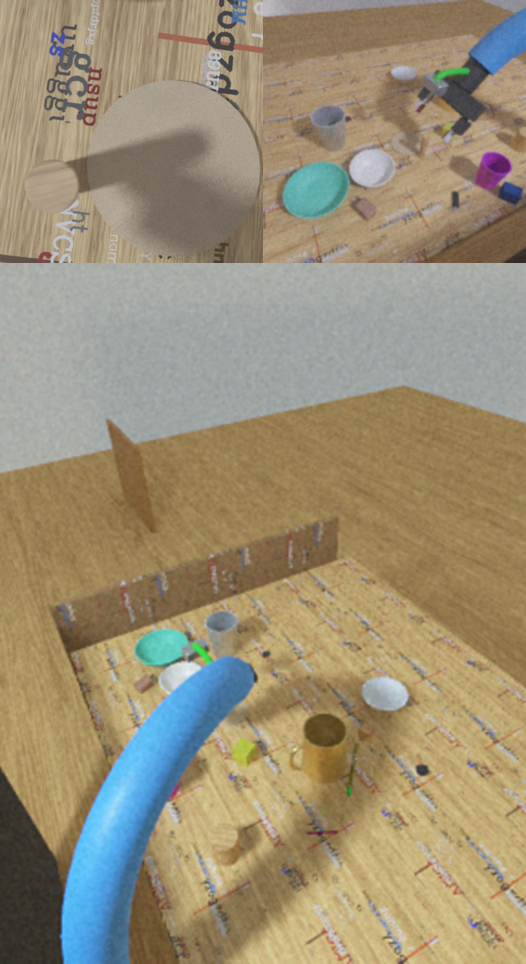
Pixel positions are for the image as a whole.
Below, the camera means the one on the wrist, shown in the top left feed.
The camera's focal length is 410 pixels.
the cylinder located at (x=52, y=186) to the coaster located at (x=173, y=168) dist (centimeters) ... 9.7
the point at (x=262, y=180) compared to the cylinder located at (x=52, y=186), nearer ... cylinder located at (x=52, y=186)
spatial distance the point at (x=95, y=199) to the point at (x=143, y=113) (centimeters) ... 5.1
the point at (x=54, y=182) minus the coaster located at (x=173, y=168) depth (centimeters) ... -8.4
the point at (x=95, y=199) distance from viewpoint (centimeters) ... 20.8
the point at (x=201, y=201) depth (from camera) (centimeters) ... 21.6
